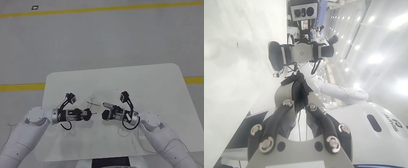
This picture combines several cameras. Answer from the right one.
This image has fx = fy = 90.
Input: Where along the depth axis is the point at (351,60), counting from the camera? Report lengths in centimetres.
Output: It's 578.8 cm away.
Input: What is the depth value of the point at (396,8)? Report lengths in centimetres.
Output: I'd estimate 382.5 cm.
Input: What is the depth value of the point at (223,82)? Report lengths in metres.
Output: Roughly 0.192 m from the viewpoint.
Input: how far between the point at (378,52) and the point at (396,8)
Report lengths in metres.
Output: Close to 1.731 m.
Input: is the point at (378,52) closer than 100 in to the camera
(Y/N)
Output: N
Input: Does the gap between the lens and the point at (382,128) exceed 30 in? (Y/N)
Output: N
